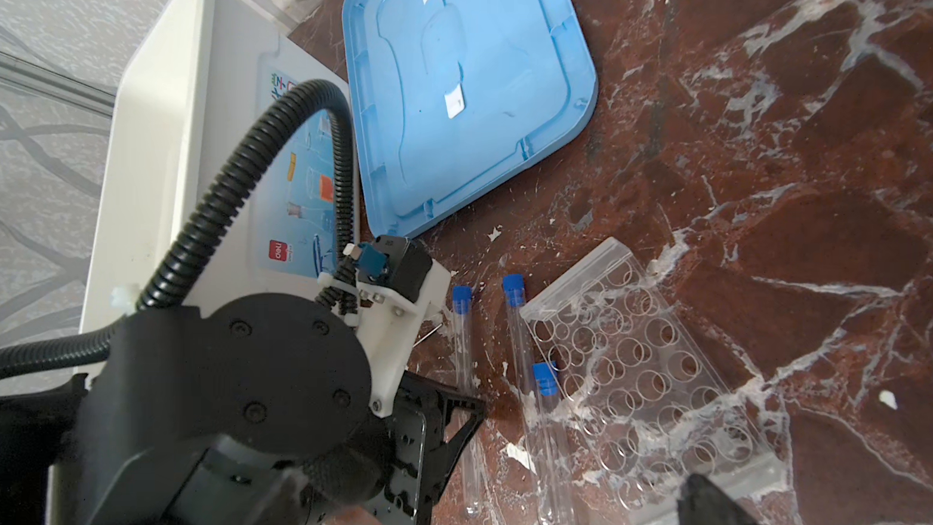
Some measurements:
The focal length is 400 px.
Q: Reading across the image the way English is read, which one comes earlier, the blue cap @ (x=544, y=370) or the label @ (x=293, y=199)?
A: The label.
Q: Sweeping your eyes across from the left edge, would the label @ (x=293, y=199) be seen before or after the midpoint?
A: Before.
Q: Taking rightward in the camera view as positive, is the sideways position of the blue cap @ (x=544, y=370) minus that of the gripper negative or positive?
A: Positive.
